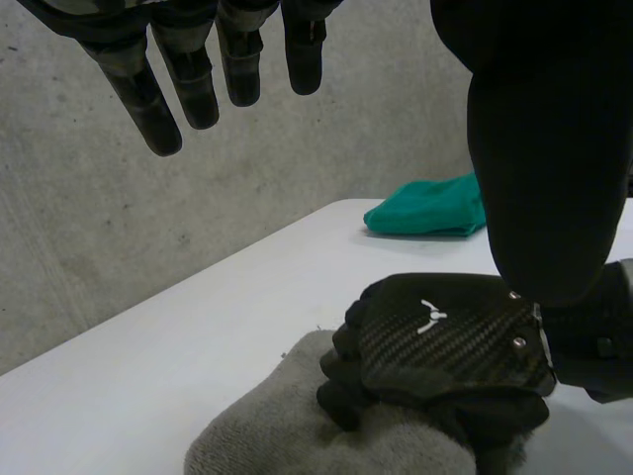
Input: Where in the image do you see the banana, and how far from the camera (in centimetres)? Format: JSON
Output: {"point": null, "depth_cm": null}
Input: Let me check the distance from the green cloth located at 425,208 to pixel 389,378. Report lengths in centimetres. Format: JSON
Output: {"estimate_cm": 45.6}
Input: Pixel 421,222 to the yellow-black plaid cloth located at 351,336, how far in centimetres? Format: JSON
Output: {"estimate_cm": null}
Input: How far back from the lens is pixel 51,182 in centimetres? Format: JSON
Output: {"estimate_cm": 58.7}
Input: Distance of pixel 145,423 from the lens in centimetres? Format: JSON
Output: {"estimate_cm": 38.1}
